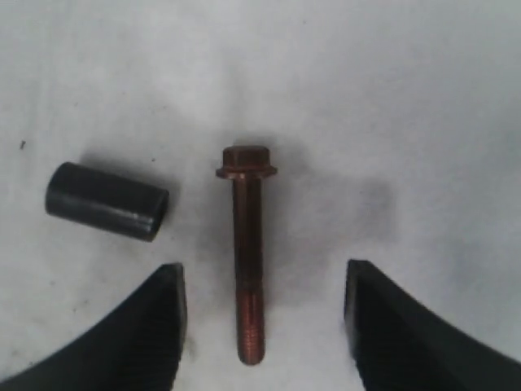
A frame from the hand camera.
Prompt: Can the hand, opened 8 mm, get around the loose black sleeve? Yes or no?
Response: No.

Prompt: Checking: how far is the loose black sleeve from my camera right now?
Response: 126 mm.

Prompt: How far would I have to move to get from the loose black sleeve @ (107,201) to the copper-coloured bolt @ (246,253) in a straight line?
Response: 47 mm.

